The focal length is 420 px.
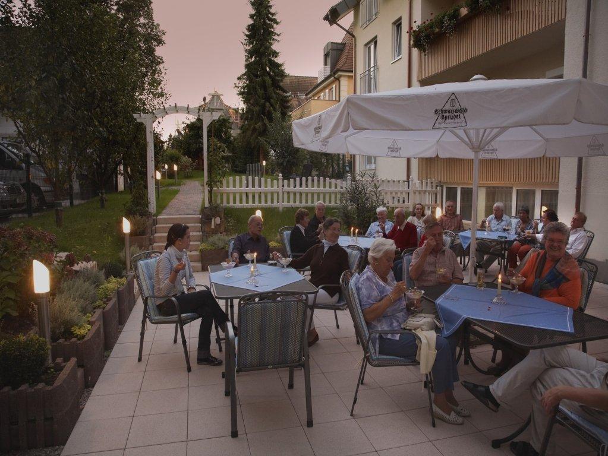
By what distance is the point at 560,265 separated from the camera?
12.2ft

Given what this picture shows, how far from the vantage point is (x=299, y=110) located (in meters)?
28.5

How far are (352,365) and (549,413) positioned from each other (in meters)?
2.10

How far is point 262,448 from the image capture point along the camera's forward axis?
116 inches

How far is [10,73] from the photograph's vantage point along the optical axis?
8609 mm

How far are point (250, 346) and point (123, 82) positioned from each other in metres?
10.8

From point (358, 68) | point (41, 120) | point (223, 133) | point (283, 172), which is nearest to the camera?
point (41, 120)

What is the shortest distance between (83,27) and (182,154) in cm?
2205

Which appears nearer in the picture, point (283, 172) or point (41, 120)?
point (41, 120)

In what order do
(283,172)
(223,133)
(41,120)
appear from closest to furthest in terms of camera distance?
1. (41,120)
2. (283,172)
3. (223,133)

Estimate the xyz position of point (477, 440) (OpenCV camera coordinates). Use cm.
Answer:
(126, 154, 305)

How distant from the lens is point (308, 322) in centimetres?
467

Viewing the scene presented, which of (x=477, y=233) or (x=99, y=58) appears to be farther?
(x=99, y=58)

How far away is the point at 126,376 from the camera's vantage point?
161 inches

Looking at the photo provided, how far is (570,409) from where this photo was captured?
8.18 ft

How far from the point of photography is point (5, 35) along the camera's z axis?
349 inches

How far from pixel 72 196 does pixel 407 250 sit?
12543mm

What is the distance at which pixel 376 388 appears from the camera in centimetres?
382

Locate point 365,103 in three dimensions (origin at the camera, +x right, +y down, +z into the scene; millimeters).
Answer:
(558, -1134, 3838)

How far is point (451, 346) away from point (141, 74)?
56.2 feet

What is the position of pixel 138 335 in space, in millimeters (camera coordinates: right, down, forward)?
(-2042, 1328, 5188)

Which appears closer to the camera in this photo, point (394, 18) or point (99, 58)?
point (99, 58)

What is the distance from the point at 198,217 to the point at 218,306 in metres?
6.88
